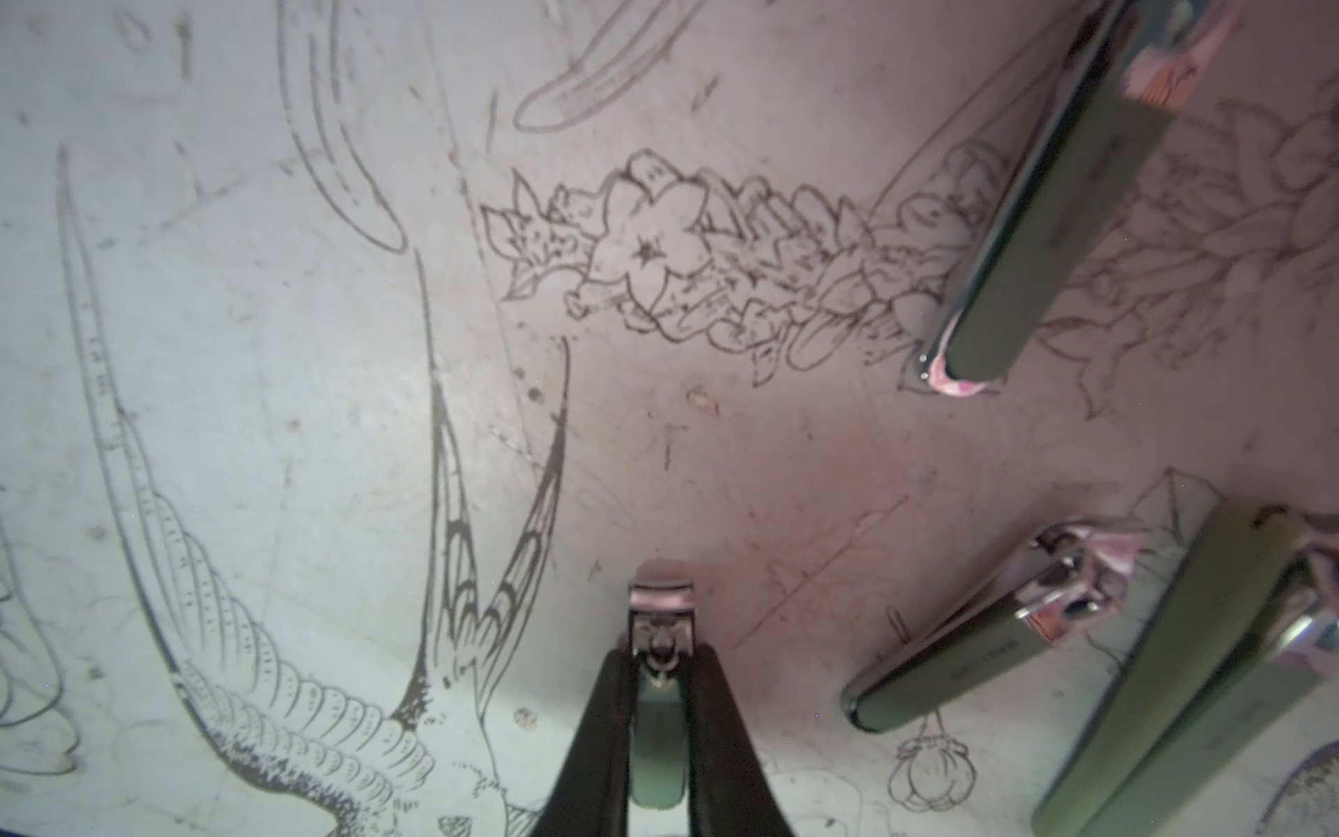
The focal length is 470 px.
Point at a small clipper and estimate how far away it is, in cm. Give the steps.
Pixel: (1057, 588)
Endpoints: (850, 719), (1142, 531)
Size in pixels = √((1142 − 850)² + (719 − 531)²) = 347 px
True size ≈ 6.0 cm
Distance = focal length × true size / size in pixels = 470 × 6.0 / 347 = 8.1 cm
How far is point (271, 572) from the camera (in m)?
0.09
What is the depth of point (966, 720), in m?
0.10
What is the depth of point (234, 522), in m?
0.09
